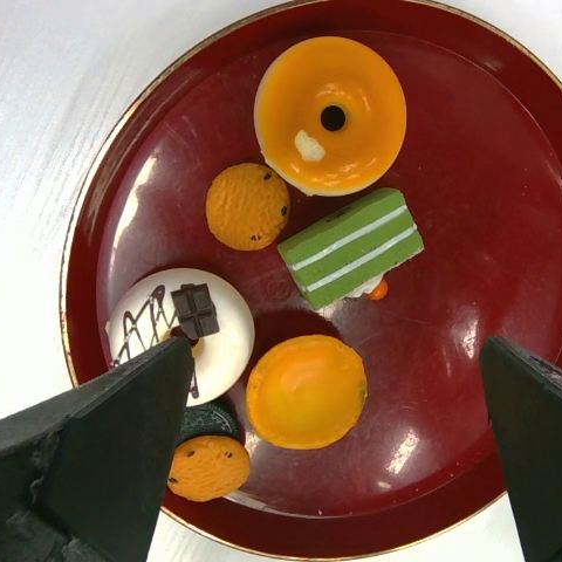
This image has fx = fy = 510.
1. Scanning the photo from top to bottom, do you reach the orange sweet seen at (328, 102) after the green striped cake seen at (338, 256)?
no
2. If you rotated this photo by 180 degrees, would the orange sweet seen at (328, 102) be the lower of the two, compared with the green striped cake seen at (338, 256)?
yes
